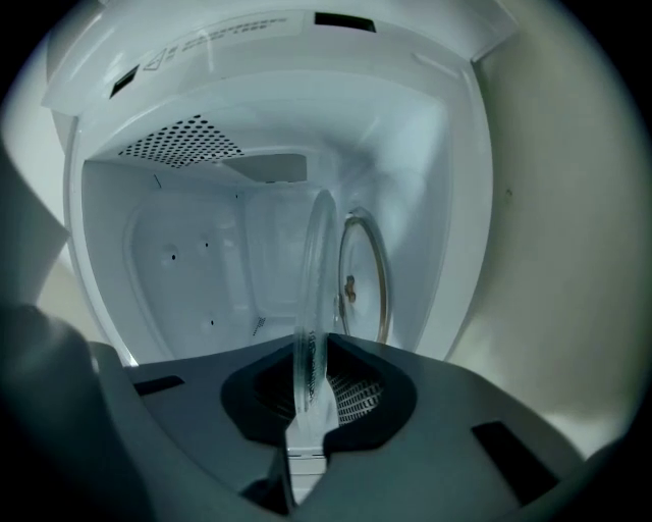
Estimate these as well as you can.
Pick the nearer of the surface at (x=250, y=323) and the surface at (x=218, y=363).
the surface at (x=218, y=363)
Report the point-to-point distance between the surface at (x=224, y=233) and the cavity walls at (x=183, y=266). In cm, please.
approx. 10.3 centimeters
Could you estimate how far the surface at (x=224, y=233) is from the camera (cm)?
approx. 23.7 centimeters
Now find how far the surface at (x=282, y=250) is from the surface at (x=245, y=267). In cm, please.
approx. 8.8 centimeters
what is distance between the surface at (x=200, y=229) and the surface at (x=218, y=363)
In cm, please.
approx. 19.6 centimeters
8.8 centimeters — is the cavity walls at (x=183, y=266) closer than that to the camera? True or false?
false
So how far away from us is the surface at (x=245, y=267) in this picture (cm)?
approx. 30.0 centimeters
How far from the camera would you say the surface at (x=204, y=327) is (cm)?
approx. 17.3 centimeters
